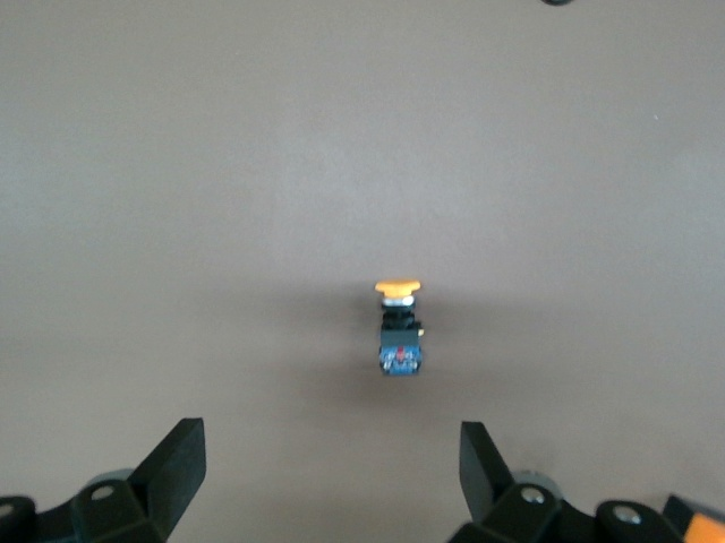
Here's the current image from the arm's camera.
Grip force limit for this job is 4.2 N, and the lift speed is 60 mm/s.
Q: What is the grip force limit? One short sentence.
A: The grip force limit is 4.2 N.
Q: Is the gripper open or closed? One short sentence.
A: The gripper is open.
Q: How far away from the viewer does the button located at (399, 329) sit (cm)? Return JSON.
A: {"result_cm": 37.6}
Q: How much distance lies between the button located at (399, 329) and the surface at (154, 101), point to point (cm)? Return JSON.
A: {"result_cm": 30.1}
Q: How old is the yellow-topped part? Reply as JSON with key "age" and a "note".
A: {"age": null, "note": "The photo can't show how old it is."}
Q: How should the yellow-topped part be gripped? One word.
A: Gently
